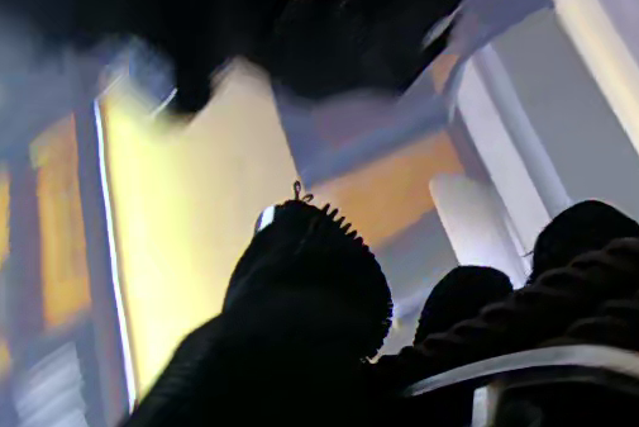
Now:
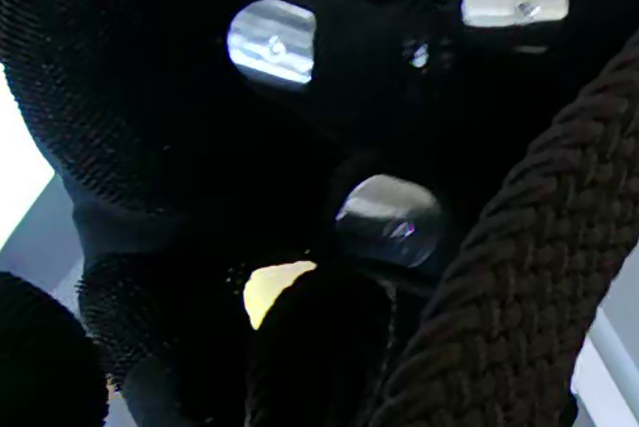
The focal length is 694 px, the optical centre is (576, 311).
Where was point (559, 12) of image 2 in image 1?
moved
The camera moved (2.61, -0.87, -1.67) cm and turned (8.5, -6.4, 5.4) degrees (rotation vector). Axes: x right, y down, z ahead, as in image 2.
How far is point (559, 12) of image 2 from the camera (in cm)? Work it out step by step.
In image 1: it moved, so can't triangulate
Depth ≈ 8.5 cm
